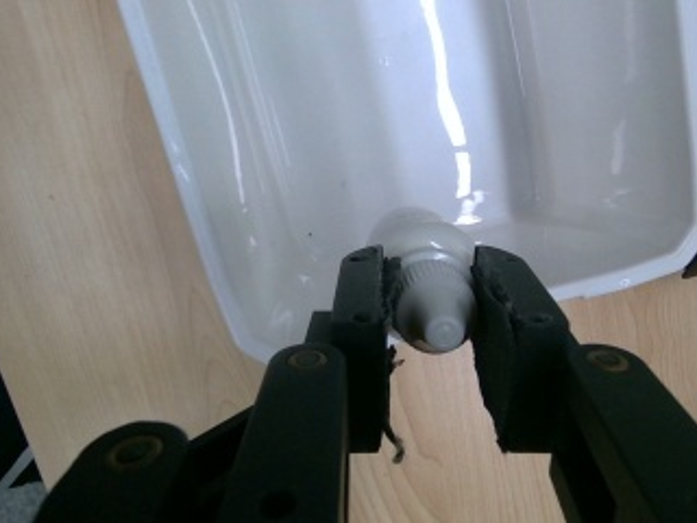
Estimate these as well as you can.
Prompt: Estimate the camera's range to the white plastic tub seen at (584, 107).
(A) 18.3 in
(B) 8.9 in
Response: B

Prompt: Checking: how far is point (667, 327) from my camera right now?
(A) 11.8 in
(B) 21.9 in
Response: A

Prompt: need distance the small pale bottle seen at (432, 317) to point (27, 382)
(A) 12.3 in
(B) 23.9 in
Response: A

Prompt: So which is further, point (27, 382) or the small pale bottle seen at (432, 317)?
(A) the small pale bottle seen at (432, 317)
(B) point (27, 382)
Response: B

